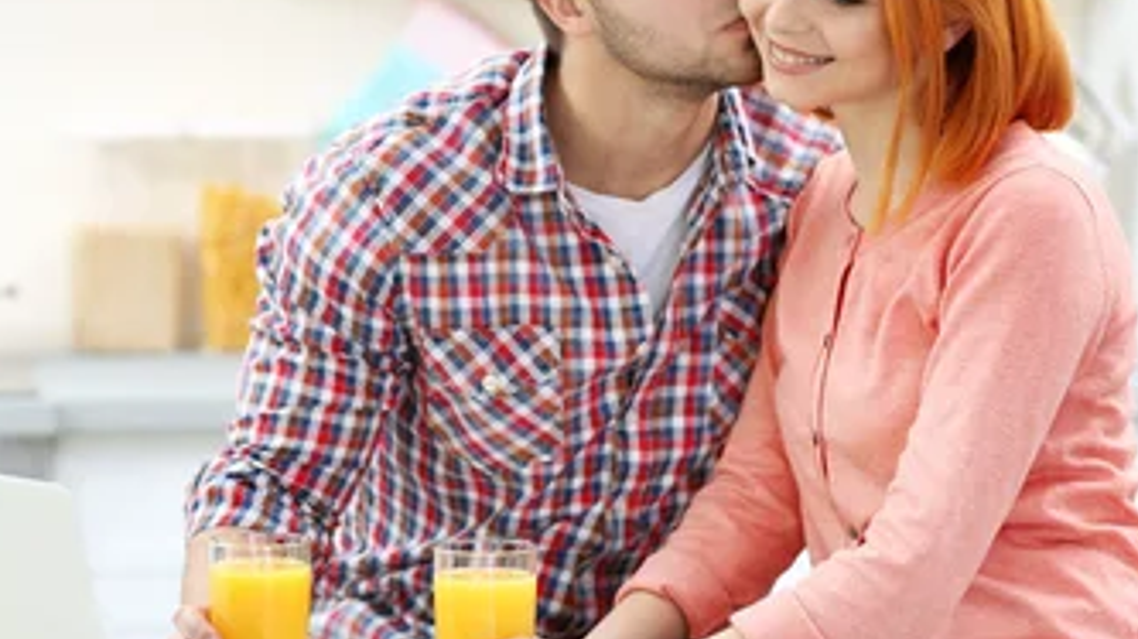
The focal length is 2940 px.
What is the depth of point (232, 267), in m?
3.975
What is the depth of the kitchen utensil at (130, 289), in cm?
400.4
